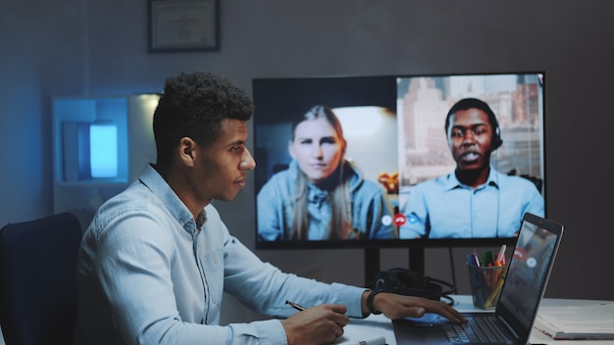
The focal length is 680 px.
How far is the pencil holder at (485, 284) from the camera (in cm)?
179.6
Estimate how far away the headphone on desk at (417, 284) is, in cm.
186.3
